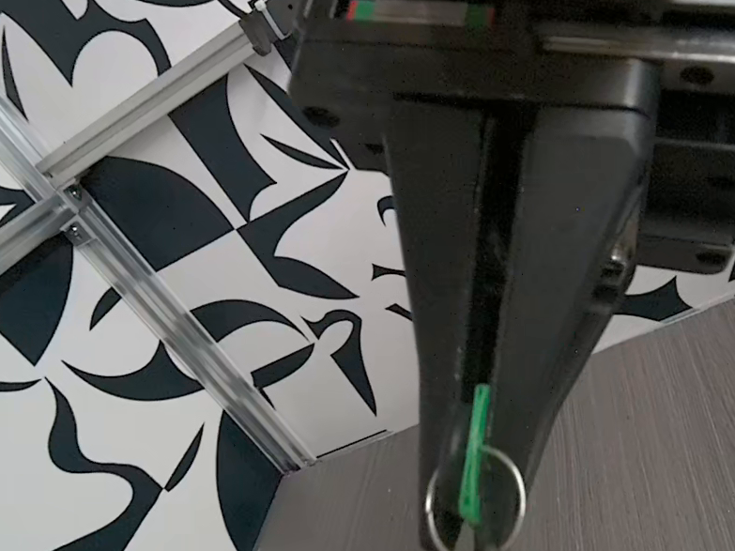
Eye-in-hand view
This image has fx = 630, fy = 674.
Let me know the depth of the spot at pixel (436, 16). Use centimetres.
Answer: 12.0 centimetres.
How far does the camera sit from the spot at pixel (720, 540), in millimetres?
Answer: 422 millimetres.
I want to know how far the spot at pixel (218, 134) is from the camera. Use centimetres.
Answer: 73.8 centimetres.
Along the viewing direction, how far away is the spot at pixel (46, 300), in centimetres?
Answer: 75.2 centimetres.
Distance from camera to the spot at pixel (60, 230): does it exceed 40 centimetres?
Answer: Yes.
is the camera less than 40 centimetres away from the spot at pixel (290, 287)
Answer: No.
